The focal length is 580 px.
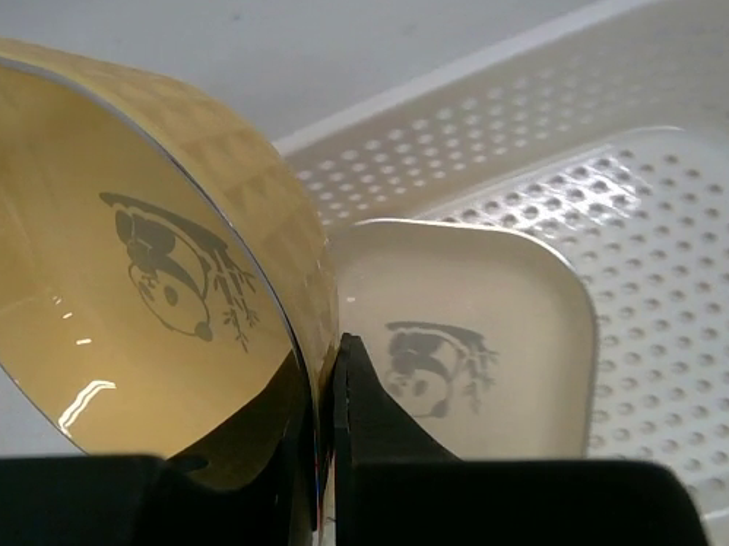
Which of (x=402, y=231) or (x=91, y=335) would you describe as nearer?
(x=91, y=335)

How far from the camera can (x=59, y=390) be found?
0.19 meters

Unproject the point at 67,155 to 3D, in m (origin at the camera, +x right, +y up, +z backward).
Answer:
(-0.084, 0.033, -0.161)

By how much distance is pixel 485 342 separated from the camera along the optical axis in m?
0.29

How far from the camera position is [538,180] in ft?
0.99

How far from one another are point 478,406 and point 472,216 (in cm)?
9.8

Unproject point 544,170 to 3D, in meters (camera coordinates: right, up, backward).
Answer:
(0.093, 0.053, -0.301)

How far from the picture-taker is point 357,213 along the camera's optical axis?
0.999 ft

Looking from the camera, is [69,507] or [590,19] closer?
[69,507]

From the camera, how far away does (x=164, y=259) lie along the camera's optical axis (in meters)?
0.17

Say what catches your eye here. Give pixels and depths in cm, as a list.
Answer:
- cream plate (450, 345): 29.7 cm
- yellow rounded-square plastic plate (100, 256): 17.9 cm
- white perforated plastic bin (700, 359): 27.1 cm

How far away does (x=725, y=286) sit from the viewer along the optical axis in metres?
0.27

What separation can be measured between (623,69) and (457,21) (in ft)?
0.38

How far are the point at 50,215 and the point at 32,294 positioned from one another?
2.8 cm

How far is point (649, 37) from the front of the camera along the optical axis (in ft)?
0.76

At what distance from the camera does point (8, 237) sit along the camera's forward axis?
175mm

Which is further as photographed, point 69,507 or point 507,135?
point 507,135

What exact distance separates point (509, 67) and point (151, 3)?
281mm
